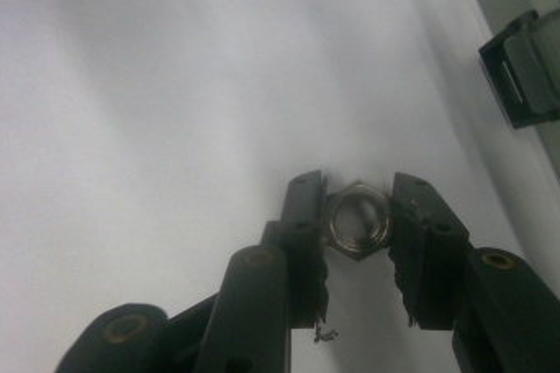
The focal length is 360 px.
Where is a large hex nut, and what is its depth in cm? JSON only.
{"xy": [357, 221], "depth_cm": 10.0}
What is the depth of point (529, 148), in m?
0.111
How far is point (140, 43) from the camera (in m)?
0.108
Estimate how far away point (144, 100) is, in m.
0.108
